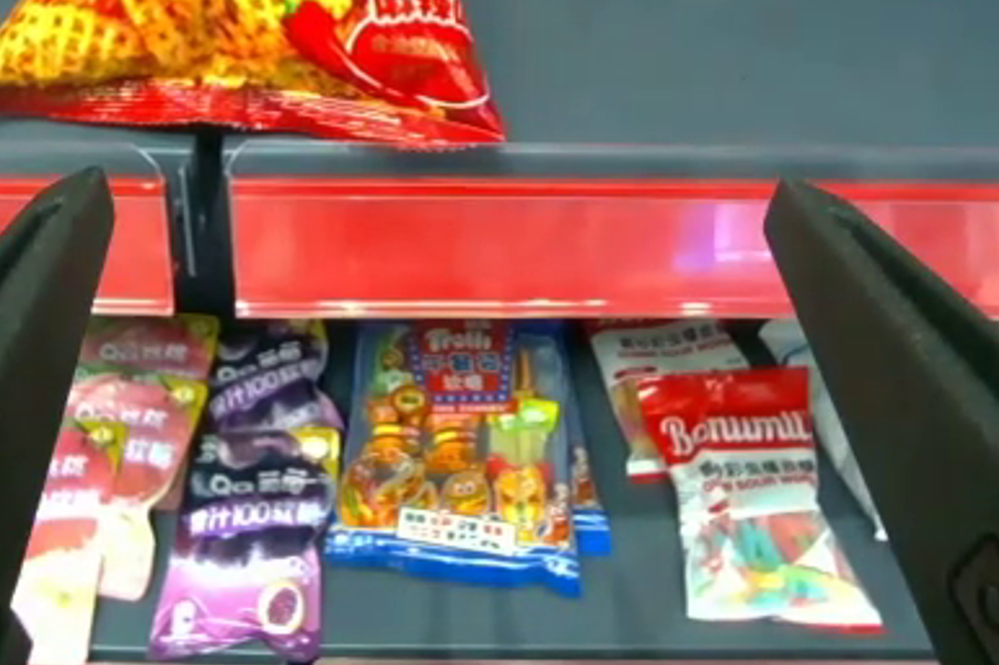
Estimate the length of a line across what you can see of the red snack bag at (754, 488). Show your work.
True size ≈ 17.5 cm
Endpoints: (728, 372), (784, 620)
Size in pixels = √((784 - 728)² + (620 - 372)²) = 254 px
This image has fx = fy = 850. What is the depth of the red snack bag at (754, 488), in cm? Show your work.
Distance = focal length · true size / size in pixels = 850 · 17.5 / 254 = 58.6 cm
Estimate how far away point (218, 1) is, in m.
0.205
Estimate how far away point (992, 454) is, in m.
0.077
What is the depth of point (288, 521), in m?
0.575
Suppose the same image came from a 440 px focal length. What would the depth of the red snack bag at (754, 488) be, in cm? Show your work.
Distance = focal length · true size / size in pixels = 440 · 17.5 / 254 = 30.3 cm
